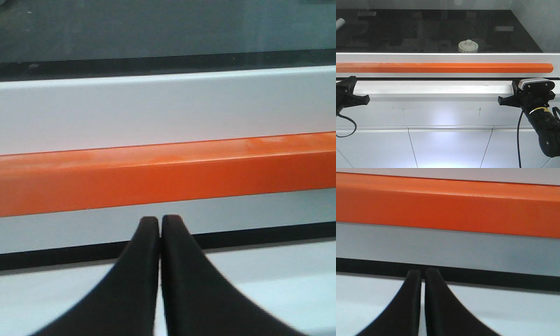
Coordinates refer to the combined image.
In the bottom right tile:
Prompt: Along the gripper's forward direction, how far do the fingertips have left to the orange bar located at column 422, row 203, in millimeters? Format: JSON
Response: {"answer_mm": 48}

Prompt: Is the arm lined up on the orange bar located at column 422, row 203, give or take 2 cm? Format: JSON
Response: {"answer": false}

